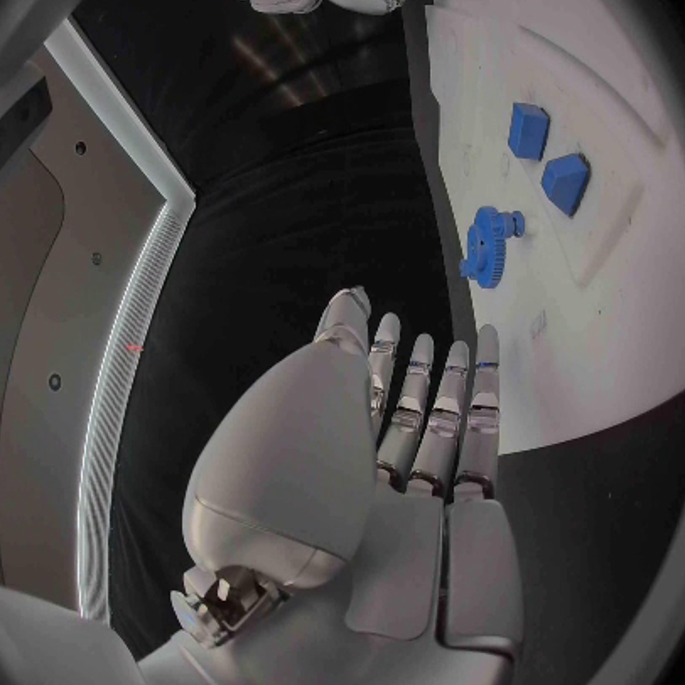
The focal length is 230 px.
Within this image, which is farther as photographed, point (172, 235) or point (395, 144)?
point (172, 235)

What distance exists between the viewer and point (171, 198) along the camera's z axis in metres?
1.24

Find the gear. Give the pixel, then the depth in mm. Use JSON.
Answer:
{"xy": [491, 245], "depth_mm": 130}

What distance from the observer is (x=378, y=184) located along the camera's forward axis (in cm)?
82.1

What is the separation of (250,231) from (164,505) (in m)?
1.08

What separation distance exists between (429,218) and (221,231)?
106.7 centimetres

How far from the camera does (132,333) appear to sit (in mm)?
1010

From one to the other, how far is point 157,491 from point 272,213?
1162mm

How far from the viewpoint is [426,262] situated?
2.165 feet

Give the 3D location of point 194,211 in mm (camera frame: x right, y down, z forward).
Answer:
(-1108, -807, 1403)

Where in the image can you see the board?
[587,323]

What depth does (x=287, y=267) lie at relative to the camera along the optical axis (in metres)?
0.83

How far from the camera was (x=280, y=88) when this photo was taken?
0.81 metres

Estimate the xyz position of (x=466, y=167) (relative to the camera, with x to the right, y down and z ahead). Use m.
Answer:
(0.119, -0.129, 0.176)

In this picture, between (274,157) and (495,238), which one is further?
(274,157)

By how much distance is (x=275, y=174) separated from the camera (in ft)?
3.62

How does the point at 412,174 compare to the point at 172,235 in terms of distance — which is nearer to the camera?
the point at 412,174

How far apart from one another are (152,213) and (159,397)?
40.54 inches

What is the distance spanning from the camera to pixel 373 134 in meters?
0.94
